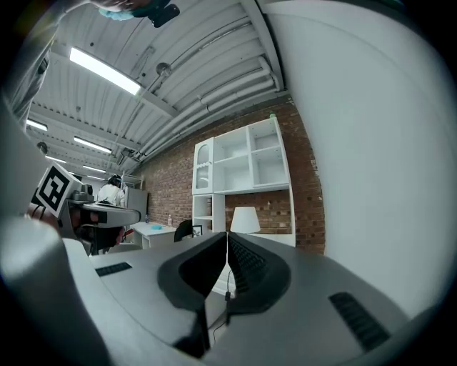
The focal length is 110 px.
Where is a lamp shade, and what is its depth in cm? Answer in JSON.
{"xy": [245, 221], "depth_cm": 68.3}
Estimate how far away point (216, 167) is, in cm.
114.5
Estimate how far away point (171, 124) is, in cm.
163.9
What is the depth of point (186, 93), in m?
1.453
